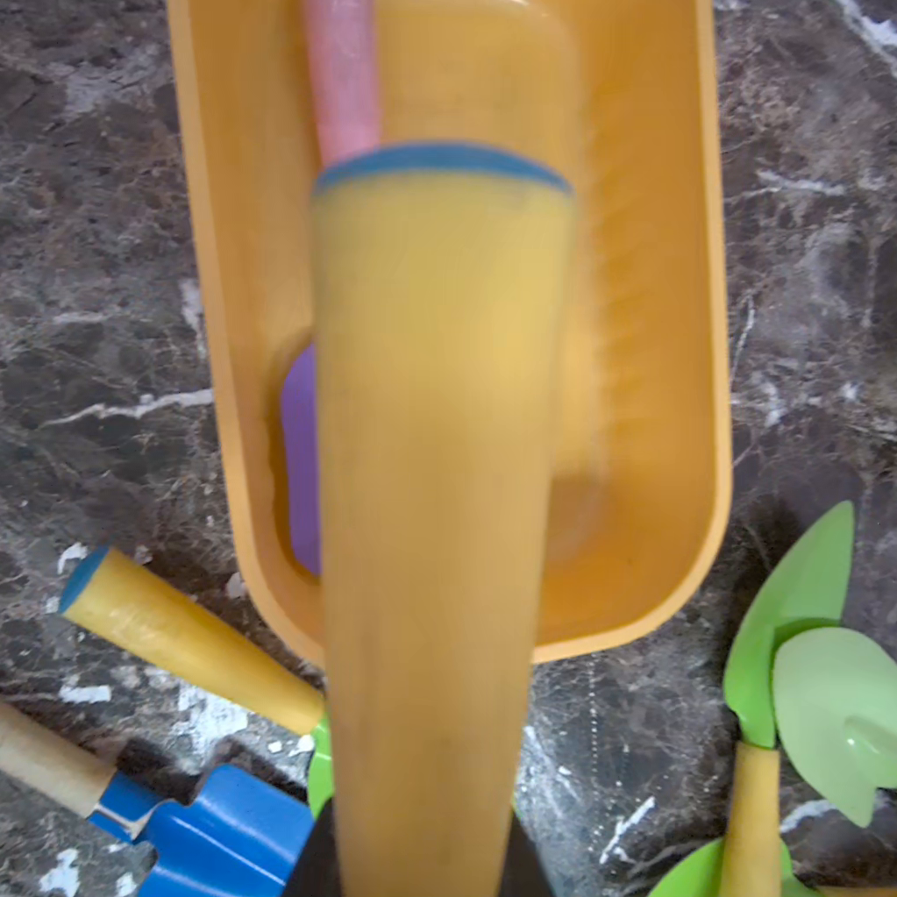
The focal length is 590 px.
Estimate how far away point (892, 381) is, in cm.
28.8
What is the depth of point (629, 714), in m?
0.275
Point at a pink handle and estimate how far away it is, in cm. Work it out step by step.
Pixel: (352, 17)
Edges: (309, 67), (376, 64)
Apparent size = sqrt((376 - 309)^2 + (67 - 64)^2) = 67 px
Real size: about 2.3 cm
Distance from the camera = focal length * real size / apparent size = 590 * 2.3 / 67 = 20.3 cm
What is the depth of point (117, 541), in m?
0.226
